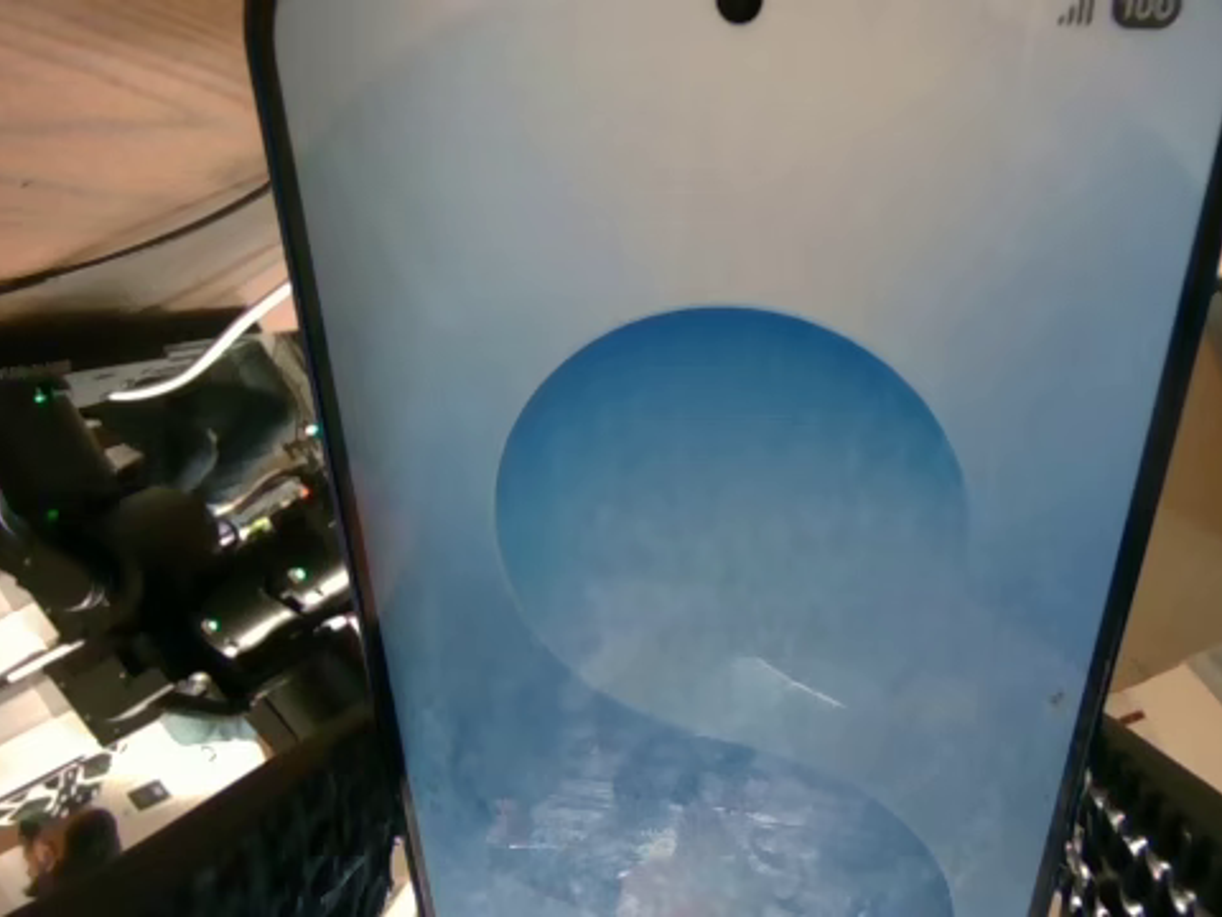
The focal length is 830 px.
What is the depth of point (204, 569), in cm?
43.5
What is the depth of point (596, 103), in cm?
6.5
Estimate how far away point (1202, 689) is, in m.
2.155
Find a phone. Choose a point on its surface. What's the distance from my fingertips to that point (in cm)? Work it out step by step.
Where the fingertips would meet: at (729, 752), depth ≈ 9.5 cm
Phone: at (757, 263), depth ≈ 6.9 cm
Ahead = object depth − fingertip depth = 6.9 − 9.5 = -2.6 cm
Right of the fingertips ≈ 0.3 cm
Down from the fingertips ≈ -5.0 cm
Straight-line distance = √(ahead² + right² + down²) = √((-2.6)² + 0.3² + (-5.0)²) = 5.6 cm
